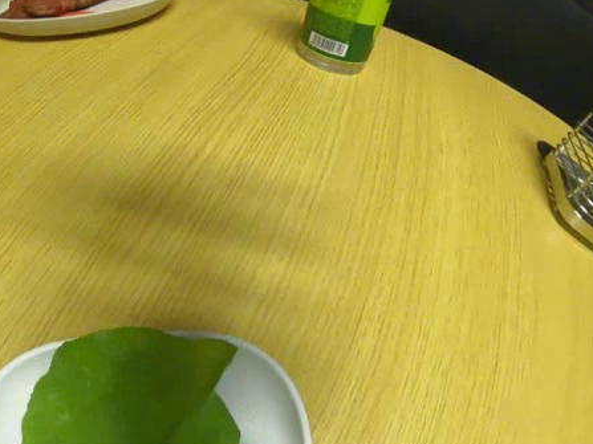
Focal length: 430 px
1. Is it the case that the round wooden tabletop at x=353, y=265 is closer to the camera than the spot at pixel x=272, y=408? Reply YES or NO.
NO.
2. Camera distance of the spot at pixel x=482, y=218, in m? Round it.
0.29 m.
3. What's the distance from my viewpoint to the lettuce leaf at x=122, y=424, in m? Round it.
0.13 m.
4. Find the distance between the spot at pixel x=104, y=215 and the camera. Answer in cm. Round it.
22 cm.
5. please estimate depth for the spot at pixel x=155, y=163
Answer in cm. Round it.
25 cm.
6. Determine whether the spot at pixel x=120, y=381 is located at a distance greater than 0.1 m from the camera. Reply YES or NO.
YES.
